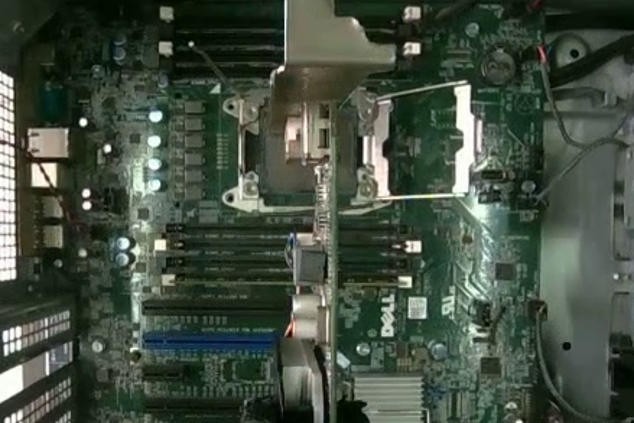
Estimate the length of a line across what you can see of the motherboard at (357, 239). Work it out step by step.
Physical size ≈ 30.3 cm
Edges: (38, 239), (539, 239)
Apparent size = 539 − 38 = 501 px
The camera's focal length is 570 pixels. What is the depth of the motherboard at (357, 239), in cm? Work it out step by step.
Depth = focal length × physical size / apparent size = 570 × 30.3 / 501 = 34.5 cm
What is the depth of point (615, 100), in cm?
35.4
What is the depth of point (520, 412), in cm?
34.9
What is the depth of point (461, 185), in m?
0.30
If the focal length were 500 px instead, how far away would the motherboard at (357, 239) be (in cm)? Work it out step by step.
Depth = focal length × physical size / apparent size = 500 × 30.3 / 501 = 30.2 cm
